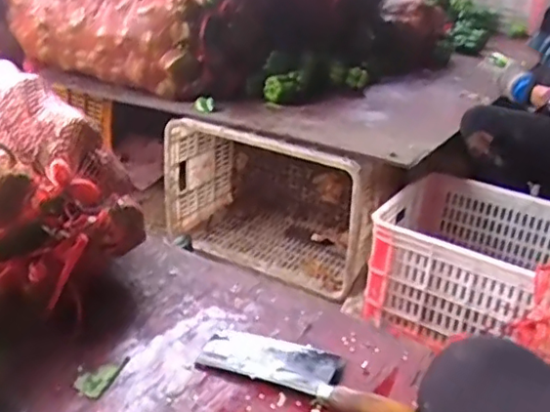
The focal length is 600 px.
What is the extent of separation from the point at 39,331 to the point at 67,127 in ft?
0.844

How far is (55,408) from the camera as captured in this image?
0.608 m

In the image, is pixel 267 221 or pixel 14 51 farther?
pixel 14 51

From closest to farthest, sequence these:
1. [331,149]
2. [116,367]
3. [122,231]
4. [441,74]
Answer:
[116,367] < [122,231] < [331,149] < [441,74]

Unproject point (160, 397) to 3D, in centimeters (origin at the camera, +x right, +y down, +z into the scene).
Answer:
(-11.8, 19.7, 62.5)

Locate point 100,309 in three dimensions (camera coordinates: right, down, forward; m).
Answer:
(-0.206, 0.122, 0.712)

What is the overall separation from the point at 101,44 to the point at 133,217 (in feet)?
3.001

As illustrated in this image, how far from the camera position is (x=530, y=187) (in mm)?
1447

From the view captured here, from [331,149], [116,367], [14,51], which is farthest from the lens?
[14,51]

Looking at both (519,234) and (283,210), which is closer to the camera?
(519,234)

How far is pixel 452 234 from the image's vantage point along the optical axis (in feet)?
4.783

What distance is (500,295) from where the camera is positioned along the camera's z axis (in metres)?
1.082

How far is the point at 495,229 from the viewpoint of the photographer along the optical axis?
4.588ft

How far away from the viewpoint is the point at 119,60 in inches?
60.44

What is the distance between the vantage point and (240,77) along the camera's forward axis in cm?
160.3

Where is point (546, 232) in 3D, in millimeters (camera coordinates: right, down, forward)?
(608, 60, 1338)

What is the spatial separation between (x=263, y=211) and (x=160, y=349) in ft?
3.292

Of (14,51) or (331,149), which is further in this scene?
(14,51)

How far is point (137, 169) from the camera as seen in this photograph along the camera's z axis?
1.935m

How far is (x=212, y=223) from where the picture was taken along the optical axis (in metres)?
1.654

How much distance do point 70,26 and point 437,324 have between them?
1181 mm

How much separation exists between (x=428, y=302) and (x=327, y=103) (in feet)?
2.366

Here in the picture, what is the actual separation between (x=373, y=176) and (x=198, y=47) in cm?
55.1
